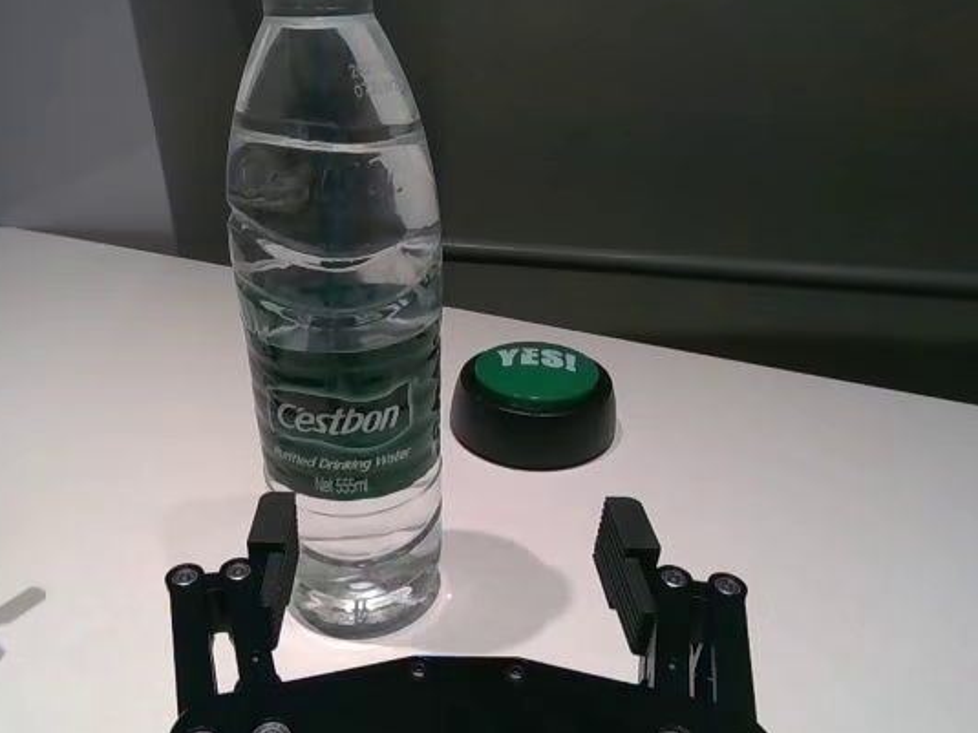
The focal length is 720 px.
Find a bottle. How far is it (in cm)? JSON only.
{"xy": [344, 328], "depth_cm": 20.2}
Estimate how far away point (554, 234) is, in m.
0.928
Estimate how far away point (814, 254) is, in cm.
82.4
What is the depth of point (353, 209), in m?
0.189
